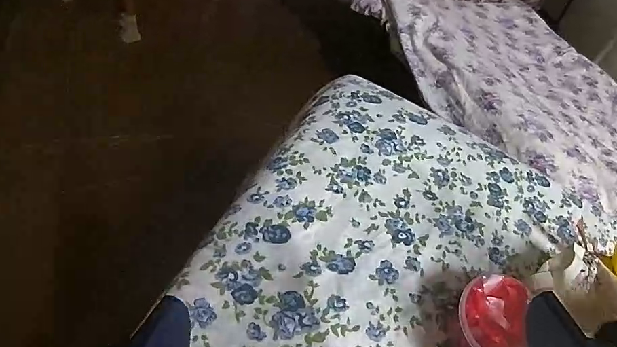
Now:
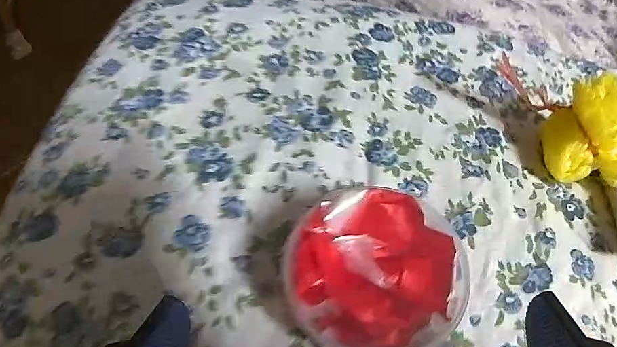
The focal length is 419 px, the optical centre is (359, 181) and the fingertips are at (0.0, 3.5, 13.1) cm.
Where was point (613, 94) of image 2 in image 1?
out of view
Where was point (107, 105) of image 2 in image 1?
[329, 165]
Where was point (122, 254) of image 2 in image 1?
[339, 271]
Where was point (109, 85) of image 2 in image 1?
[329, 150]
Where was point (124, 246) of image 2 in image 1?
[341, 266]
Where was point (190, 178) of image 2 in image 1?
[387, 237]
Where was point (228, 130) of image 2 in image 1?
[412, 213]
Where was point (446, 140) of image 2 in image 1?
[533, 259]
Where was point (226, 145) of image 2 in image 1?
[410, 223]
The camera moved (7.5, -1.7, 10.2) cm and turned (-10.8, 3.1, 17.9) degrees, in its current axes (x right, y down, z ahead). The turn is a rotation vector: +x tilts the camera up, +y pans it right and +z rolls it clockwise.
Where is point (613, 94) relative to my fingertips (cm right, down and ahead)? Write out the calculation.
Match in image 1: out of view, so can't triangulate
Estimated depth: about 16.2 cm
Right of the camera: about 11.5 cm
Down from the camera: about -4.0 cm
Offset = (right, down, depth) - fingertips = (11.5, -4.0, 16.2) - (0.0, 3.5, 13.1) = (11.5, -7.5, 3.1) cm
Between the fingers? no
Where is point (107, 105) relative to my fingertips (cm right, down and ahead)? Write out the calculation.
Match in image 1: (329, 165)
Lens distortion: too large to triangulate
Estimated depth: about 17.2 cm
Right of the camera: about -12.0 cm
Down from the camera: about -3.7 cm
Offset = (right, down, depth) - fingertips = (-12.0, -3.7, 17.2) - (0.0, 3.5, 13.1) = (-12.0, -7.2, 4.1) cm
Between the fingers? no
